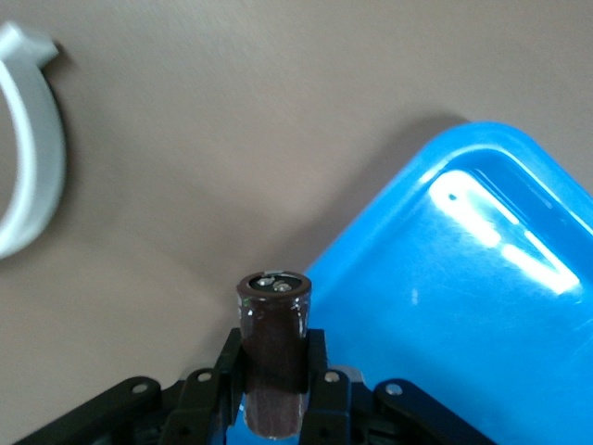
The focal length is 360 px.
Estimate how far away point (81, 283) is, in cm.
23.7
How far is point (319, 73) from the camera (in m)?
0.20
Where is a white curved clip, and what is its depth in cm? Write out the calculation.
Location: (25, 50)
Edges: (32, 31), (32, 240)
Size in the image = 240 − 31 = 209 px
Physical size ≈ 11.9 cm
Depth = focal length × physical size / size in the image = 360 × 11.9 / 209 = 20.5 cm
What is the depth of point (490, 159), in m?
0.18
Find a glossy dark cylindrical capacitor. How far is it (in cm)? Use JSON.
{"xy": [274, 297], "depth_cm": 13.0}
